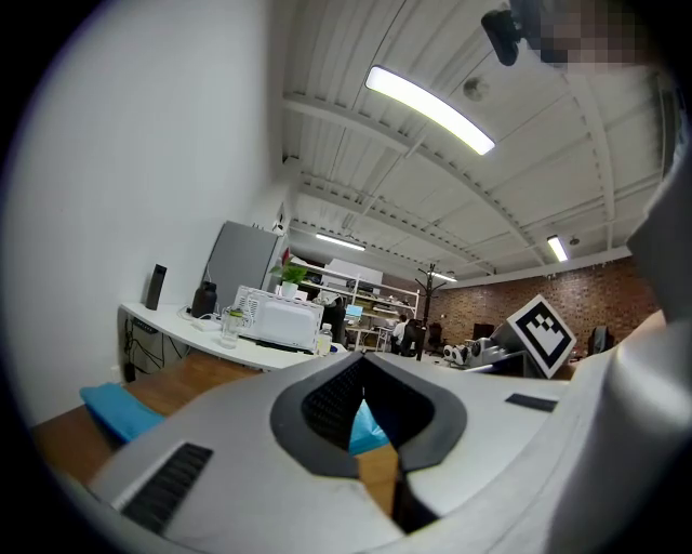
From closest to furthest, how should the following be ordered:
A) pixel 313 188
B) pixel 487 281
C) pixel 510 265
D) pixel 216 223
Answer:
pixel 216 223 → pixel 313 188 → pixel 510 265 → pixel 487 281

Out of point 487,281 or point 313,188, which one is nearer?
point 313,188

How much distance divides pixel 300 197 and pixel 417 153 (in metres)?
2.289

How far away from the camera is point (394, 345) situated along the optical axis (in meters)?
3.391

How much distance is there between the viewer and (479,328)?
11.637 feet

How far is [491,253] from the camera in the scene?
3.219m

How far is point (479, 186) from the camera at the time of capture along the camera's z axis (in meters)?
1.772

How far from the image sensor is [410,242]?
12.373 ft

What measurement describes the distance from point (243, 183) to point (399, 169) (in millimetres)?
1826

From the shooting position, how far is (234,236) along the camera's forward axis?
1.114 metres

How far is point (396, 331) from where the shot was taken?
11.194 ft

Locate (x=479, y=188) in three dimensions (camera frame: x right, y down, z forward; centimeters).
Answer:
(164.8, -112.7, 178.3)

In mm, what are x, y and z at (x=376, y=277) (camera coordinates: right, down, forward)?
(505, 170, 4448)

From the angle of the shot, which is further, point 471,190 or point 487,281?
point 487,281

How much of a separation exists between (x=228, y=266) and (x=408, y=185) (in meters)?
2.383

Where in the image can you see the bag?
(116, 409)

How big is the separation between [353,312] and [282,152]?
2.984m

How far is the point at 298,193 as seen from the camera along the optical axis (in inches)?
100.34
